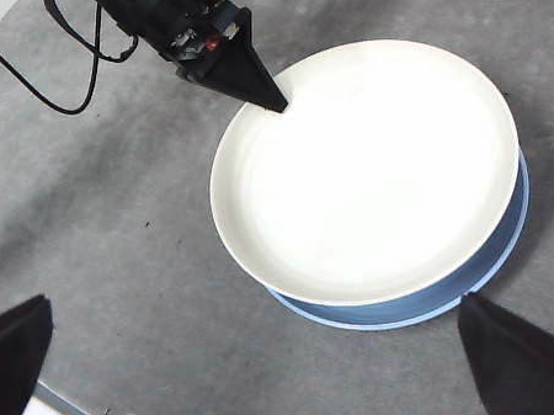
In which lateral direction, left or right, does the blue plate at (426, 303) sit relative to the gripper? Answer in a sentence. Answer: Aligning the TCP with the blue plate at (426, 303) requires a shift to the right.
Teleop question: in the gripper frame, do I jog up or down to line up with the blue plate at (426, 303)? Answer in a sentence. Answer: To aim directly at the blue plate at (426, 303), the end effector must shift, in its own frame, down.
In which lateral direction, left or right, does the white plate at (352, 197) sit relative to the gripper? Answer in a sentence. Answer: Aligning the TCP with the white plate at (352, 197) requires a shift to the right.
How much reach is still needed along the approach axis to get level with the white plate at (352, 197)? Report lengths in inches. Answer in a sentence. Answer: Along the tool axis, the white plate at (352, 197) sits beyond the tool tip by 10.1 in.
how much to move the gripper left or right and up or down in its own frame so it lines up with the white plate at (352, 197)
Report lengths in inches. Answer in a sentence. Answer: The in-plane displacement from the gripper axis to the white plate at (352, 197) amounts to 2.7 in right and 3.3 in down.
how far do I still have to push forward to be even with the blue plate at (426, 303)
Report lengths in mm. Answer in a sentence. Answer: The approach-axis offset between the TCP and the blue plate at (426, 303) is 179 mm.
